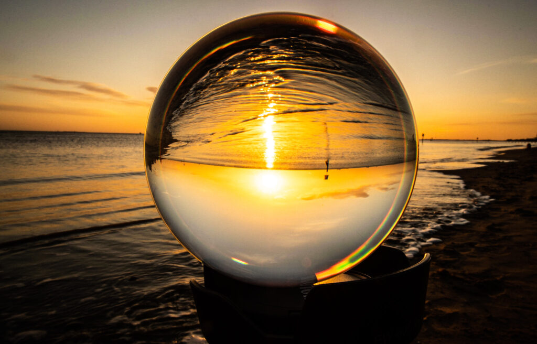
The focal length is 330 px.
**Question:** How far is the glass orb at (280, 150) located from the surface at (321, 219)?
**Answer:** About 2 centimeters apart.

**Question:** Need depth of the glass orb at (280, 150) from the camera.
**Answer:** About 10 centimeters from the camera.

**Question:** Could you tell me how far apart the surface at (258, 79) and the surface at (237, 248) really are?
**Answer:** Roughly 5 centimeters.

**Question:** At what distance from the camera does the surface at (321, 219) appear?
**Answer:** Estimated at 9 centimeters.

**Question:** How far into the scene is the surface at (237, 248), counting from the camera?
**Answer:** Around 10 centimeters.

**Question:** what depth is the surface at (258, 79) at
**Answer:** Somewhere near 9 centimeters.

